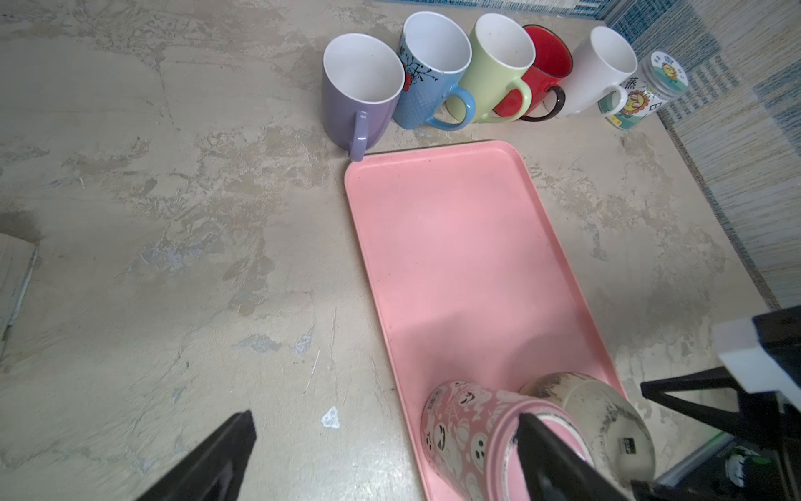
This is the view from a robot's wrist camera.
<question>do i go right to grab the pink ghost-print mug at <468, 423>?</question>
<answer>Yep.</answer>
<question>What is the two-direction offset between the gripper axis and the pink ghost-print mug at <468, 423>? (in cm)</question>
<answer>Right by 6.6 cm and down by 12.2 cm.</answer>
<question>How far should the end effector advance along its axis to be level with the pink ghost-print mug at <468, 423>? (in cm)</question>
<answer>~6.9 cm.</answer>
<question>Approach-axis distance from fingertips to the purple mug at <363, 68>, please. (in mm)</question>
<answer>~317 mm.</answer>
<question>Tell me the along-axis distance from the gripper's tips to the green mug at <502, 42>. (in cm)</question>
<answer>~37.5 cm.</answer>
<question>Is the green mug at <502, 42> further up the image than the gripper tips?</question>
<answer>Yep.</answer>
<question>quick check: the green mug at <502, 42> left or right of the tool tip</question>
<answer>Right.</answer>
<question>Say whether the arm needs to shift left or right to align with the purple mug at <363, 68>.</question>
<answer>Left.</answer>
